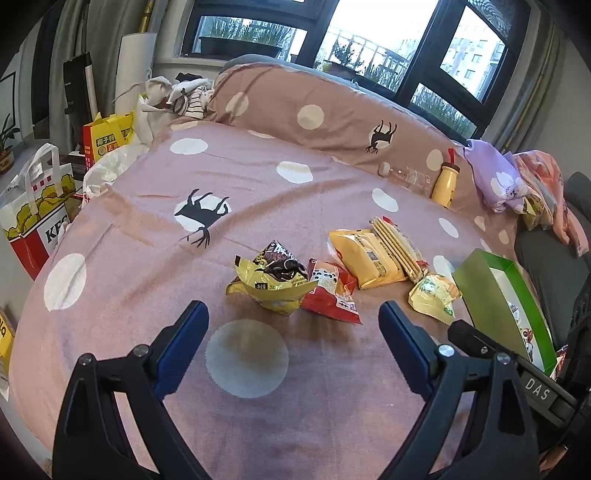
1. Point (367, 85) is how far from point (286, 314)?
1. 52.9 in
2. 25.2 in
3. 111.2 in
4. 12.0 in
1
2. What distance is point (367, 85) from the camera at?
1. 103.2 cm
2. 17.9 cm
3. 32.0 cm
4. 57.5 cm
1
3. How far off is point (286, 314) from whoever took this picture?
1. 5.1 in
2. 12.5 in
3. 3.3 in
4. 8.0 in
4
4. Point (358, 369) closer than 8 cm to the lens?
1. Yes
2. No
2
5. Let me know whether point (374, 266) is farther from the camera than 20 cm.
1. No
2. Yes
2
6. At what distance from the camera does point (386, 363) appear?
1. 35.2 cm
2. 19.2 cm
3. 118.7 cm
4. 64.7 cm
2
